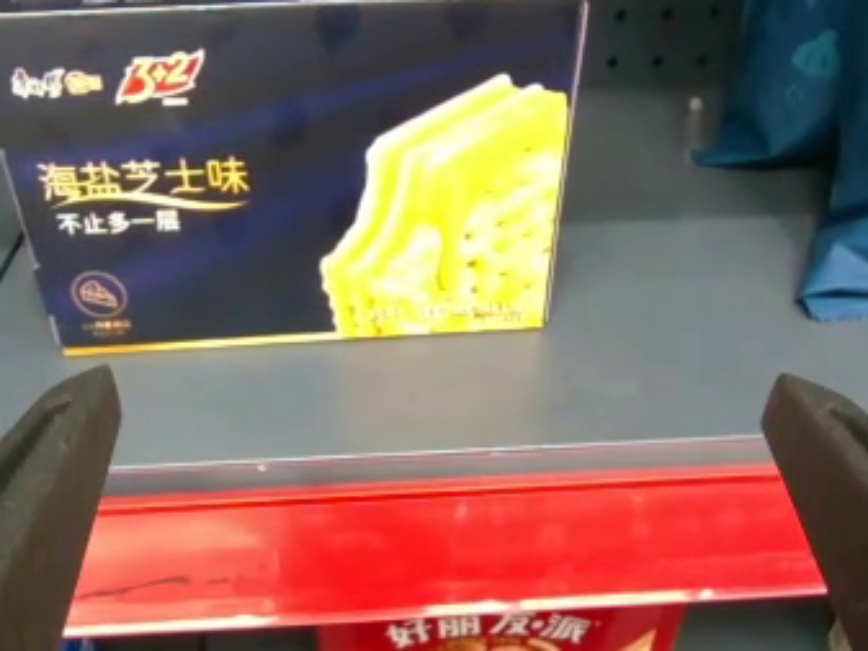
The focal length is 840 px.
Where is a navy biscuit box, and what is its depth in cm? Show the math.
Pixel: (279, 137)
Edges: (9, 170), (565, 146)
Apparent size = √((565 − 9)² + (170 − 146)²) = 557 px
Physical size ≈ 16.7 cm
Depth = focal length × physical size ÷ apparent size = 840 × 16.7 ÷ 557 = 25.2 cm
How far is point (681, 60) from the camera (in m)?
0.501
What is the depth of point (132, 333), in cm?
27.9
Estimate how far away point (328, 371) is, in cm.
27.1
